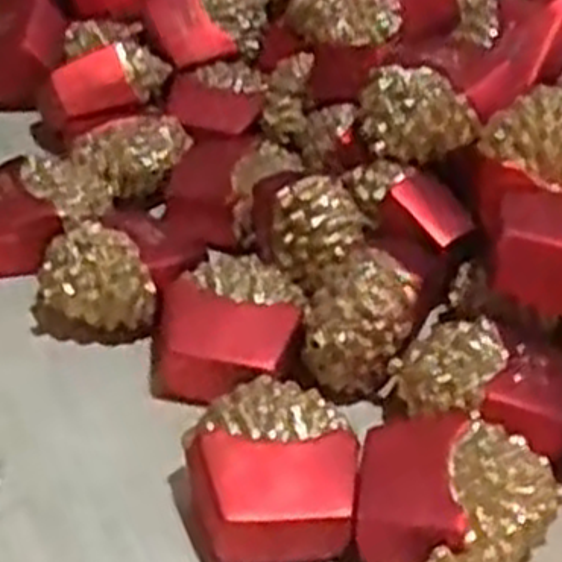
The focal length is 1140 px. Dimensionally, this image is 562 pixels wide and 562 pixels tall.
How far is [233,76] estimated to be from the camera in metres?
0.76

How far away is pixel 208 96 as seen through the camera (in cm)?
75.2

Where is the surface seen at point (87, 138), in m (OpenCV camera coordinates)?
(-0.117, -0.086, 0.693)

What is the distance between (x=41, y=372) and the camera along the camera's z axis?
0.59 m

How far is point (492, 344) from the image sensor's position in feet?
1.75

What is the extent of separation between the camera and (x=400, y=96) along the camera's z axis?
0.61 metres

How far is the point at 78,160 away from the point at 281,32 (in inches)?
6.64

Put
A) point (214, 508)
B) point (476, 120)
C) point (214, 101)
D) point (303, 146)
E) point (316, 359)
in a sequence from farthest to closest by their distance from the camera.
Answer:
point (214, 101) > point (303, 146) > point (476, 120) > point (316, 359) > point (214, 508)

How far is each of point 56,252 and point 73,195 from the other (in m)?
0.06

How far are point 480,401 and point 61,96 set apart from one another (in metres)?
0.38

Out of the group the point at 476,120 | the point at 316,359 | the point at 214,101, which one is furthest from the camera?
the point at 214,101

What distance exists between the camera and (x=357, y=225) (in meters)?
0.59

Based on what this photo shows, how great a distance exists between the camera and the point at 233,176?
67.2 cm

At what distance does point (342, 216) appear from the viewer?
588 mm

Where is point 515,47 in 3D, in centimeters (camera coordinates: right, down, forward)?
(13.6, -13.5, 65.9)

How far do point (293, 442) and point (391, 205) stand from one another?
0.18 m

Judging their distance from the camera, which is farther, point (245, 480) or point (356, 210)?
point (356, 210)

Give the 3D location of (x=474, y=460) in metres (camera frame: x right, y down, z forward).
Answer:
(0.080, 0.075, 0.468)

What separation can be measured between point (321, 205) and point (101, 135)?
17.4 cm

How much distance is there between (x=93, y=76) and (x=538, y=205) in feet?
1.02

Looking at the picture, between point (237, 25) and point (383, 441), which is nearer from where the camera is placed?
point (383, 441)

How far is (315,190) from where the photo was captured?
0.59 metres
